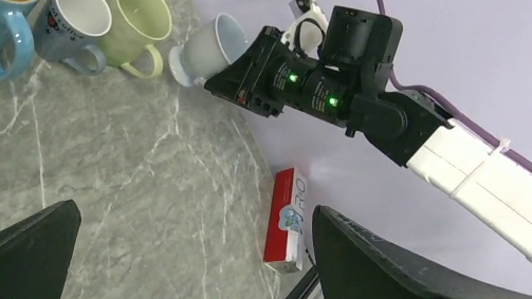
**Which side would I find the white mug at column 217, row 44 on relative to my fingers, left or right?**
Confirmed: right.

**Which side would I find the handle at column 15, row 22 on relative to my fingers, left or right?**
Confirmed: left.

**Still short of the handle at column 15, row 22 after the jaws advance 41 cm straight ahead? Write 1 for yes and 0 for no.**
0

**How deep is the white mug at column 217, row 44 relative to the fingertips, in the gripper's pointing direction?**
Still 38.3 cm.

